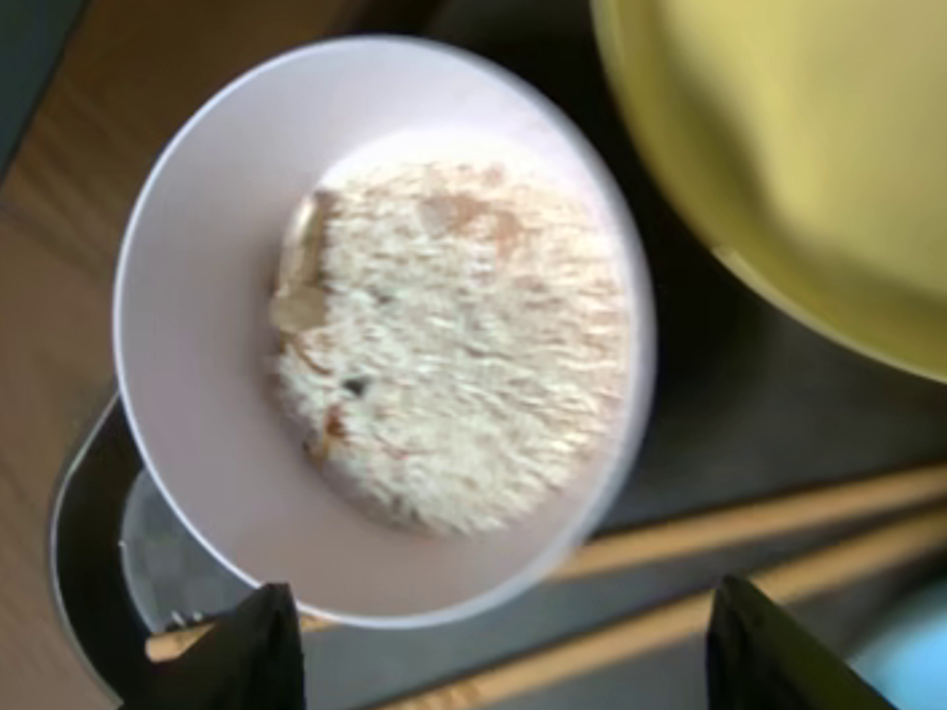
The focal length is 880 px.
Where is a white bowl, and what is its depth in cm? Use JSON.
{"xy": [348, 95], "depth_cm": 18.7}
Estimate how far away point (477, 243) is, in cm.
19.9
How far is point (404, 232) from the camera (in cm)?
20.6
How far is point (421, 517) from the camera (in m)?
0.209
